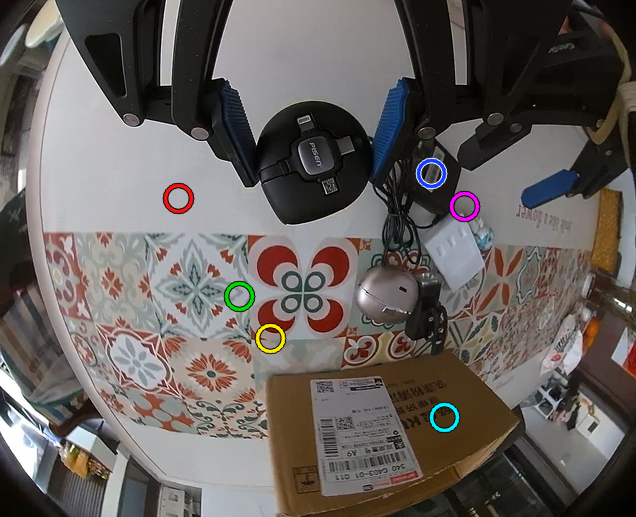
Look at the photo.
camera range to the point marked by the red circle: 16.6 centimetres
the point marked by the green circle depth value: 19.5 centimetres
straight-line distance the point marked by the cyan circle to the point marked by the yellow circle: 17.9 centimetres
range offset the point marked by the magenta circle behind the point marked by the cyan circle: 6.3 centimetres
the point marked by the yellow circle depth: 21.1 centimetres
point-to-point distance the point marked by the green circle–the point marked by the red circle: 9.4 centimetres
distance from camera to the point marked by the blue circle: 16.6 centimetres
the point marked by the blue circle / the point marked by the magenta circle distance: 8.5 centimetres
